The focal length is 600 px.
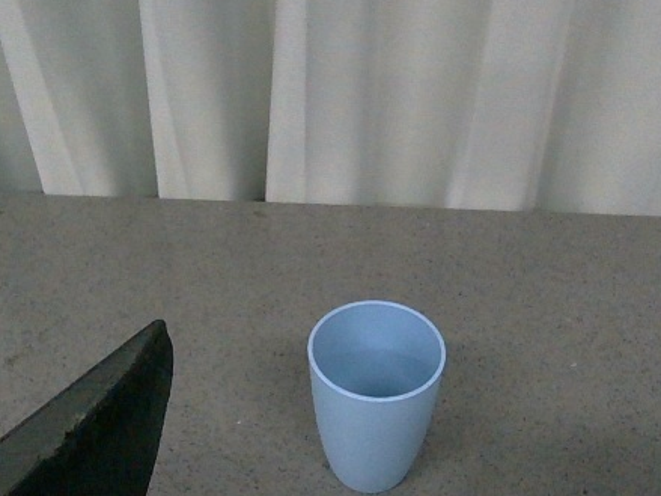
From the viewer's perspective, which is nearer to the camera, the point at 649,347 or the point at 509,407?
the point at 509,407

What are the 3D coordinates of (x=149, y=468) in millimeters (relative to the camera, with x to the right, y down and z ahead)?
(-28, 34, 95)

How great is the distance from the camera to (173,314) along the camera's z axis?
52.2 cm

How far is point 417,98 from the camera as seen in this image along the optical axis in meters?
0.605

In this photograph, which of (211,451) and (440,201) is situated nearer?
(211,451)

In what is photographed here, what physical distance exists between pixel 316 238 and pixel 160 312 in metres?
0.174

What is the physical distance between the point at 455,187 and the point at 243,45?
0.268 m

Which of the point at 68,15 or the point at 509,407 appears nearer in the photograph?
the point at 509,407

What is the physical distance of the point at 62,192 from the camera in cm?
68.7

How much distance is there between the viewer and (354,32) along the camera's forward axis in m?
0.553

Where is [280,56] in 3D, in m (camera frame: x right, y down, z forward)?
(-0.046, -0.180, 0.559)

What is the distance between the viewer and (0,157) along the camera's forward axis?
2.280 ft

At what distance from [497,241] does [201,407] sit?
0.336 meters

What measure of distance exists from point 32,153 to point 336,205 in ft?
1.122

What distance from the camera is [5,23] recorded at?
0.556 m

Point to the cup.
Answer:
(375,395)

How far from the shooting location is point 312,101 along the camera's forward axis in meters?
0.594

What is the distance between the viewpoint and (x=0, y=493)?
2.59 inches
